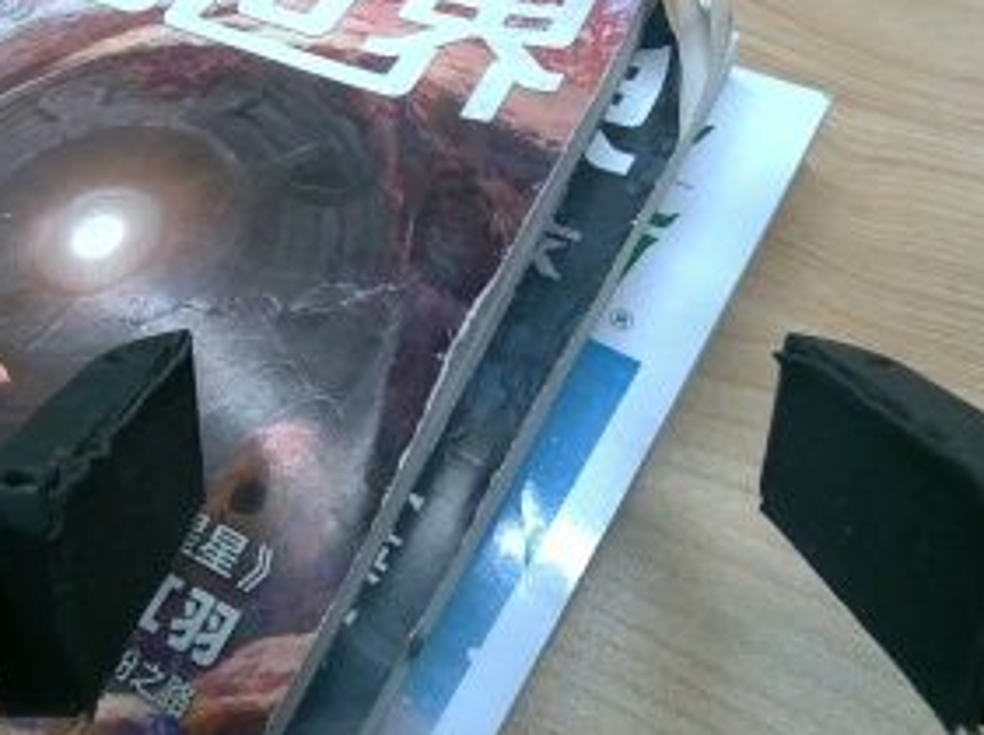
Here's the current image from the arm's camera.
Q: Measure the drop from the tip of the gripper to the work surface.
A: 3.0 cm
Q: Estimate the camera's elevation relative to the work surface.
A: 13.1 cm
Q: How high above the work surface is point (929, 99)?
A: 0.0 cm
